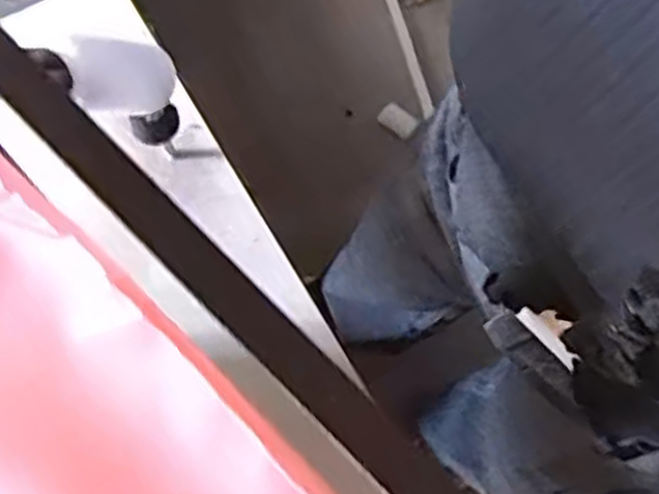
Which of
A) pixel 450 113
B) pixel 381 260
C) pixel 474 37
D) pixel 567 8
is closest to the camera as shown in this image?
pixel 567 8

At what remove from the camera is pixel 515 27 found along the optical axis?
0.233 metres

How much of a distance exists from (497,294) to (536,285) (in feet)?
0.091

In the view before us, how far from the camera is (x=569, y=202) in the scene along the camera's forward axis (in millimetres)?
247

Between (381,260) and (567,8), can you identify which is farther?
(381,260)

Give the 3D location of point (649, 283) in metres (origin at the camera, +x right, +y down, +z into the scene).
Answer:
(0.092, 0.010, 0.229)

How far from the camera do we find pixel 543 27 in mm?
223

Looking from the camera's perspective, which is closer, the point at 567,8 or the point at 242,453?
the point at 567,8

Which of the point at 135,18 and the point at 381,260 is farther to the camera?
the point at 381,260

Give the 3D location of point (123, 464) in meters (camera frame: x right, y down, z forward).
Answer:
(-0.060, 0.064, 0.237)

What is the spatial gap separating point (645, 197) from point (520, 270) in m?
0.172

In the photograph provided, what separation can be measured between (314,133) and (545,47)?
4.116ft

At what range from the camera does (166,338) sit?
10.76 inches

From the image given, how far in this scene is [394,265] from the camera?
689 millimetres

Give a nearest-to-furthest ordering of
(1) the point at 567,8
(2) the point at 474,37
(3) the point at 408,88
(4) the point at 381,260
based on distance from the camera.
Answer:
(1) the point at 567,8, (2) the point at 474,37, (4) the point at 381,260, (3) the point at 408,88

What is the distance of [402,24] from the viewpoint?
1503 mm

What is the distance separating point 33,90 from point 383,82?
1.347 m

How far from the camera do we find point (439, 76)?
151.4 cm

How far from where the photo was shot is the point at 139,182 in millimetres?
191

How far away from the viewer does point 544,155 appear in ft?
0.808

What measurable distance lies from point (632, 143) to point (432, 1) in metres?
1.376

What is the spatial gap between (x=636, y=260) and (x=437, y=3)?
1368 millimetres

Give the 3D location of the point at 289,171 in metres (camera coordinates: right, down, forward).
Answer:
(-0.070, -0.135, 1.447)
